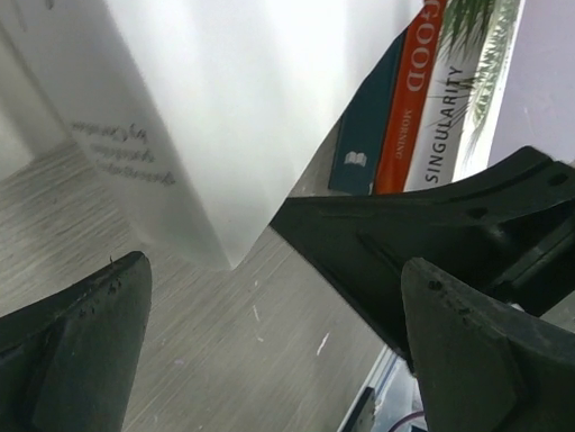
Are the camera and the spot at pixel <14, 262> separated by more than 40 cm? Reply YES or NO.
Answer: NO.
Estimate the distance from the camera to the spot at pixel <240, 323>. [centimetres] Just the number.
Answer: 35.1
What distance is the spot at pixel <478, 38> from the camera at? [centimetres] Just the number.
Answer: 37.0
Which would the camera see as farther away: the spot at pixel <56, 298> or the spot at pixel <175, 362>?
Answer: spot at pixel <175, 362>
